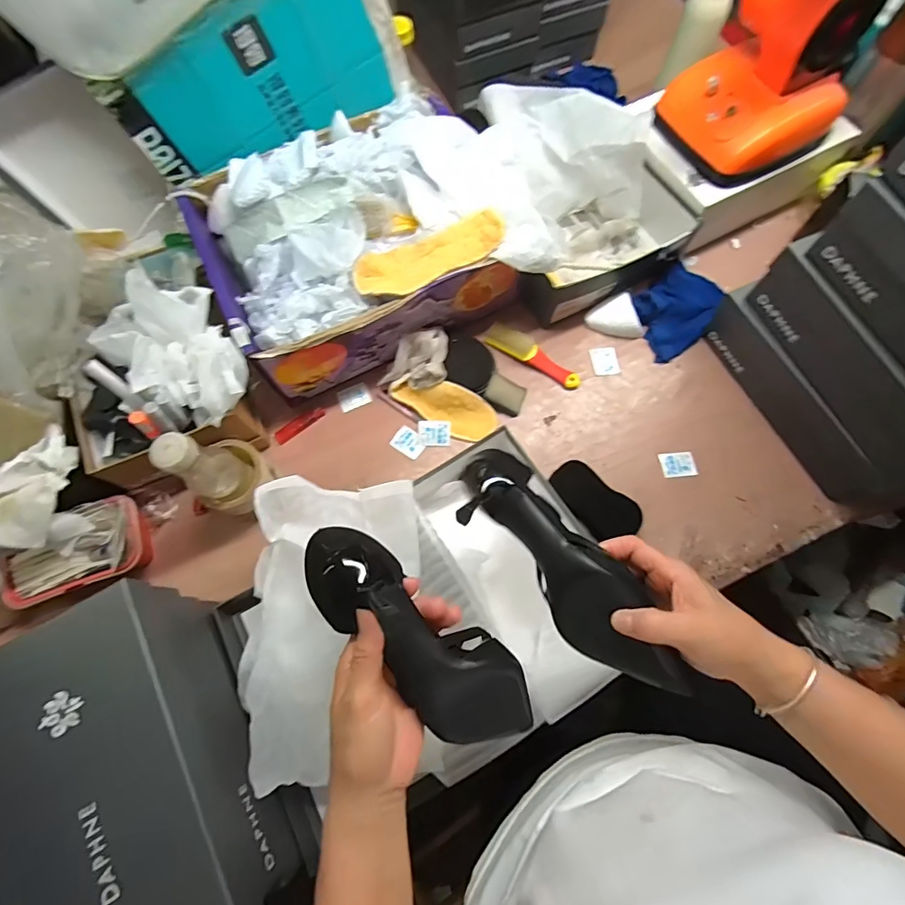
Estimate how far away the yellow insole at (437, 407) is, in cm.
68.1
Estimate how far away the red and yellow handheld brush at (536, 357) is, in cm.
71.0
